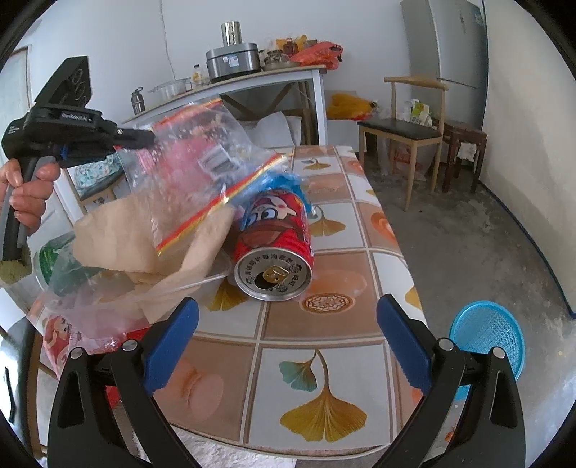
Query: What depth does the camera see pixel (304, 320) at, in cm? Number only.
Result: 16.7
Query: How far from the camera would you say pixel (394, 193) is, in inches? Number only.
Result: 47.6
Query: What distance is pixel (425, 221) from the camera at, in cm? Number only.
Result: 96.7
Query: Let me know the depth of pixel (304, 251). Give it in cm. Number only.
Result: 16.1
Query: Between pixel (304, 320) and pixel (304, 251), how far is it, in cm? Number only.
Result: 5.5
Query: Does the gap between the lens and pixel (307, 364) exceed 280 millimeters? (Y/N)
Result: N
